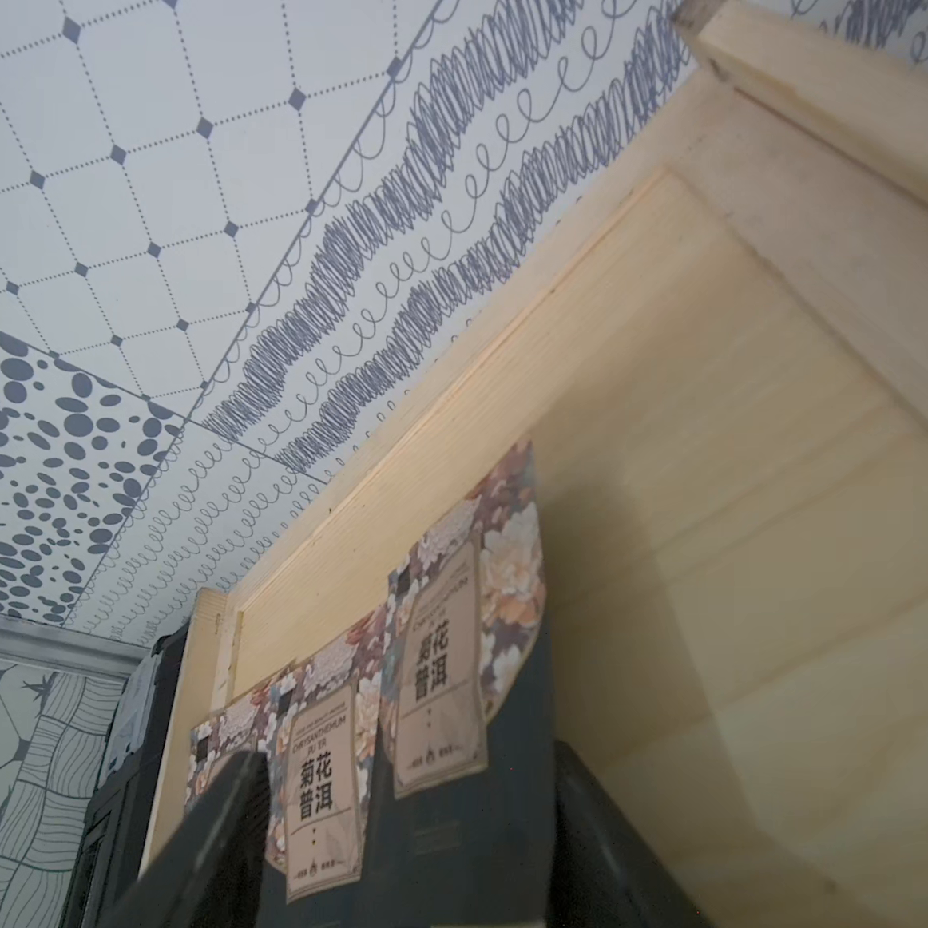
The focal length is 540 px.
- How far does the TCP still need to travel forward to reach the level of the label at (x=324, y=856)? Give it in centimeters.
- Looks like 2.5 centimeters.
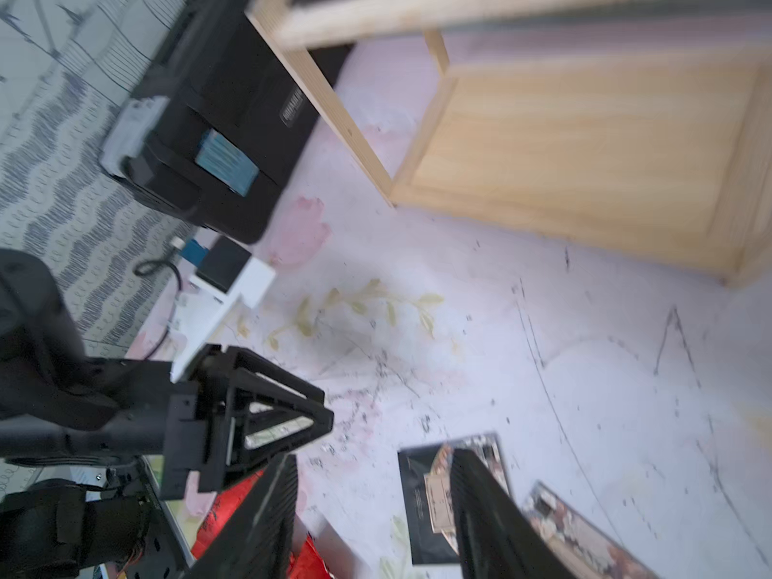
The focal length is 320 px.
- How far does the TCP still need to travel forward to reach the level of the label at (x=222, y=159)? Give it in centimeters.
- Looks like 36.8 centimeters.
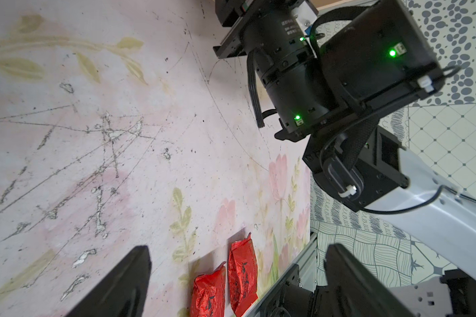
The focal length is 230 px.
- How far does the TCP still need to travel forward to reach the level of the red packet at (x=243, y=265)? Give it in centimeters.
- Looks like 15.9 centimeters.
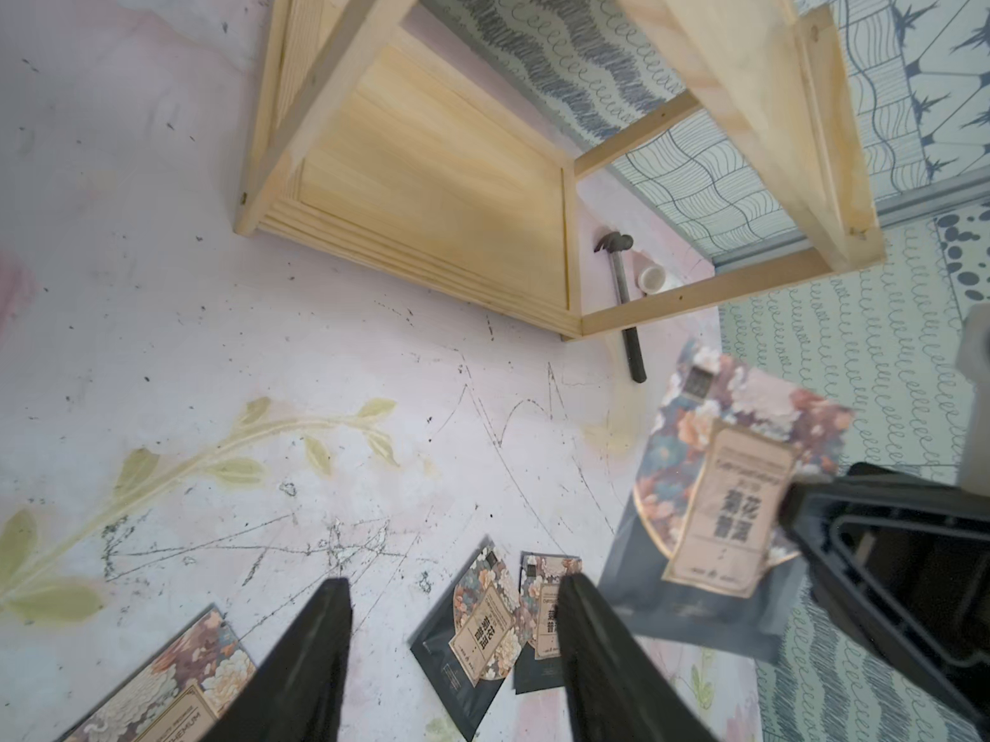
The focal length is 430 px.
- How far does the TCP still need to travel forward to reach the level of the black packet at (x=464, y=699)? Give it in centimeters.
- Looks like 9.6 centimeters.
